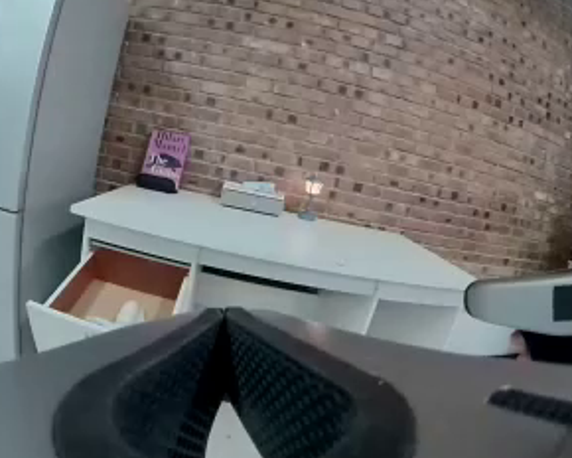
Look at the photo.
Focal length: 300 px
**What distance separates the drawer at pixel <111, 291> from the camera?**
~0.77 meters

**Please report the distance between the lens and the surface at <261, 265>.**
~0.73 meters

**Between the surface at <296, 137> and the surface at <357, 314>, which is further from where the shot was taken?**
the surface at <296, 137>

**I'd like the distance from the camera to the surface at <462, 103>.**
~1.39 meters

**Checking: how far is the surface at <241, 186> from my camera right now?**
~1.19 meters

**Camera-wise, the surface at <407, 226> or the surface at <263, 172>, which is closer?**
the surface at <263, 172>

